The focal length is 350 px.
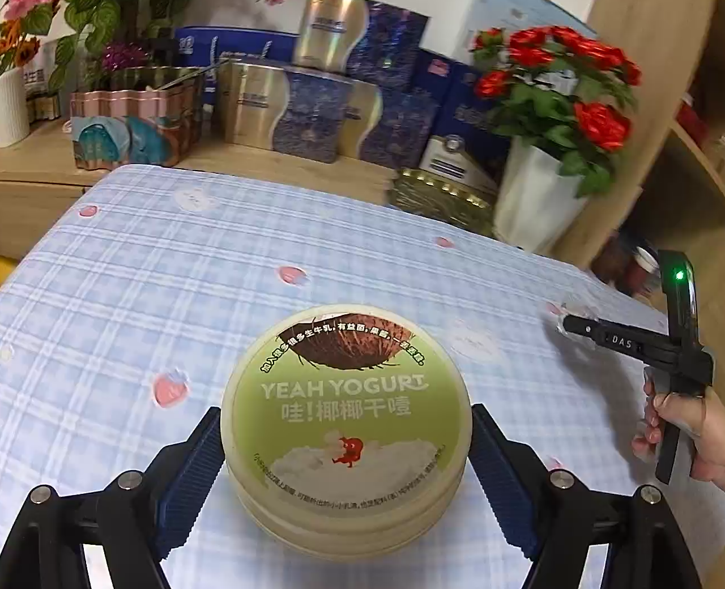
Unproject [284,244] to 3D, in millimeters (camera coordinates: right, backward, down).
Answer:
(-83, -362, -53)

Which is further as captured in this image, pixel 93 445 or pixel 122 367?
pixel 122 367

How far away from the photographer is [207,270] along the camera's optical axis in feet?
1.00

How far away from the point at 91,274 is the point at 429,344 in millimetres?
311

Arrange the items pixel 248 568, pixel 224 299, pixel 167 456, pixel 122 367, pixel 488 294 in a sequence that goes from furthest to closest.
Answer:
pixel 488 294 → pixel 224 299 → pixel 122 367 → pixel 248 568 → pixel 167 456

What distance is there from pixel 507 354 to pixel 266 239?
0.28 metres

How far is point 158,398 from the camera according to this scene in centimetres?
20.3

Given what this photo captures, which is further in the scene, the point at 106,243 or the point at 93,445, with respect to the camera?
the point at 106,243

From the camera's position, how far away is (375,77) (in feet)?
1.80

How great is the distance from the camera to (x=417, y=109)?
589 mm

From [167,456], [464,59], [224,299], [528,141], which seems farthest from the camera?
[464,59]

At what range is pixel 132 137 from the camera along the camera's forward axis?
0.41 m

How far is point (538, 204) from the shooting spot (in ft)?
1.70

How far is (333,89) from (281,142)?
14.1 centimetres

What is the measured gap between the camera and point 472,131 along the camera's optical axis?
0.66 m

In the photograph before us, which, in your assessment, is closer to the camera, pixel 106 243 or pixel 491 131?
pixel 106 243

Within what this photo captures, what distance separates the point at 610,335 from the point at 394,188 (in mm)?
433

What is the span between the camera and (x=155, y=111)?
0.39m

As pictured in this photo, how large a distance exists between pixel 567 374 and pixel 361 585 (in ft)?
1.05

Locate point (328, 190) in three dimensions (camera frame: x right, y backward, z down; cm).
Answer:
(-5.4, -54.1, -16.8)

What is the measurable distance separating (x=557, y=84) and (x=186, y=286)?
593mm

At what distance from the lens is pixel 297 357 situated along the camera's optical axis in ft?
0.37

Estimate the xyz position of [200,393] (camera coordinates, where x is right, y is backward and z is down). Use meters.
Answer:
(-0.113, -0.218, 0.068)
